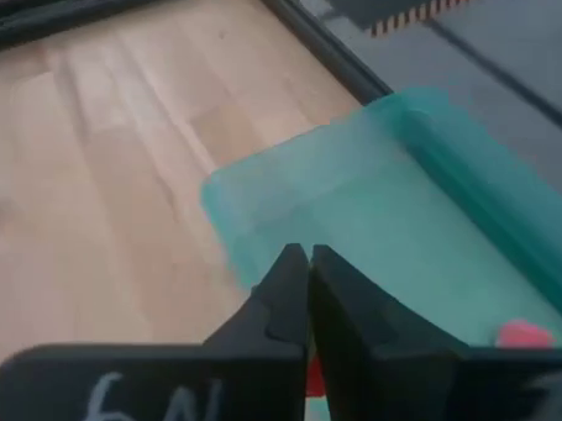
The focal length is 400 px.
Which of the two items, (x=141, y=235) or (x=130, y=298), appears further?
(x=141, y=235)

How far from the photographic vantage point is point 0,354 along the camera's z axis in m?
0.25

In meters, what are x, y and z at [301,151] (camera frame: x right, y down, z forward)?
(0.014, -0.040, 0.272)

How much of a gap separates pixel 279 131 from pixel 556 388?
0.32 meters

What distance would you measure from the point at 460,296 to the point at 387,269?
5.0 centimetres

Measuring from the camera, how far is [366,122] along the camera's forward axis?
0.953 feet

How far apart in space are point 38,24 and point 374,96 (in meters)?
0.35

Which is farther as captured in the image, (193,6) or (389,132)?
(193,6)

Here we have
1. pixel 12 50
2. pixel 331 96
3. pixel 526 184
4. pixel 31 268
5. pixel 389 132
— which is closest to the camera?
pixel 526 184

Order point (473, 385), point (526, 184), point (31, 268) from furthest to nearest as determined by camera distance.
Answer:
point (31, 268)
point (526, 184)
point (473, 385)

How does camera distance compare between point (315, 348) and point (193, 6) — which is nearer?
point (315, 348)

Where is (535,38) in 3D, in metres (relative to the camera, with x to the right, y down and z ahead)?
(0.801, -0.541, 1.267)

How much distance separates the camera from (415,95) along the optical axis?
29.4cm

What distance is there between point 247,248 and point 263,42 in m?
0.24

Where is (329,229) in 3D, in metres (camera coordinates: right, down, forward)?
(0.035, 0.014, 0.298)

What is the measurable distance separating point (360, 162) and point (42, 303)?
25.4cm

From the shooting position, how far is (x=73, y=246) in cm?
28.8

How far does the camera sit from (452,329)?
0.26 metres

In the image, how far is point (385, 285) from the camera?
0.901ft

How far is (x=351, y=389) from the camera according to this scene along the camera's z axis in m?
0.07

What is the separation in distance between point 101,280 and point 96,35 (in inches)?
11.35

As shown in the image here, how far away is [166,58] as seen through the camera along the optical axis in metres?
0.40

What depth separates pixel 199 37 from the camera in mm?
418
